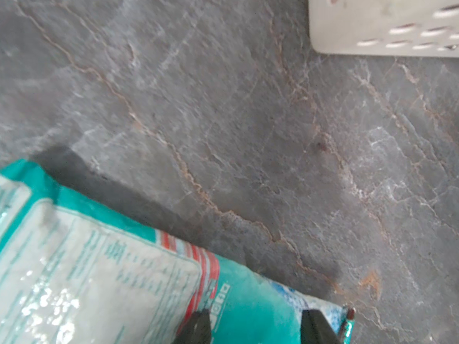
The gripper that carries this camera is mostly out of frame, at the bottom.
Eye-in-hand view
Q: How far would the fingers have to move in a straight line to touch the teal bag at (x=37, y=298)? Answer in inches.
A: 2.6 in.
